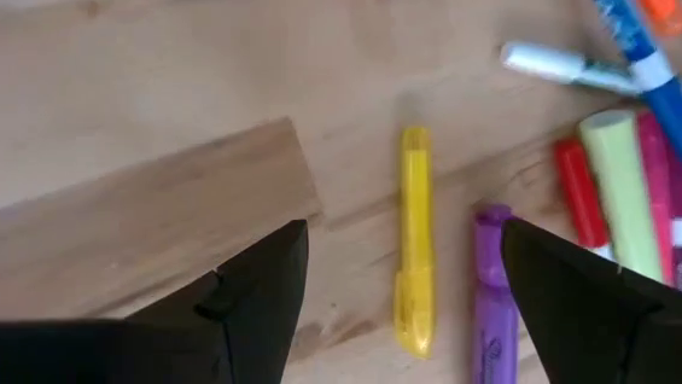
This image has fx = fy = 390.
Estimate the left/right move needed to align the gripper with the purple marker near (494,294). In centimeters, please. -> It comes to 3.6 cm to the right.
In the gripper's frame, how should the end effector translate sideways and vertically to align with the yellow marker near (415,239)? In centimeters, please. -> It's 0.5 cm to the right and 2.1 cm down in the gripper's frame.
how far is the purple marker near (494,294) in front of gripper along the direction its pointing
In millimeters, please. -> 28 mm along the approach axis.
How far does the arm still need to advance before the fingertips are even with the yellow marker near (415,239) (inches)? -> About 1.2 in.
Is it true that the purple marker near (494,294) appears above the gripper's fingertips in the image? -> No.
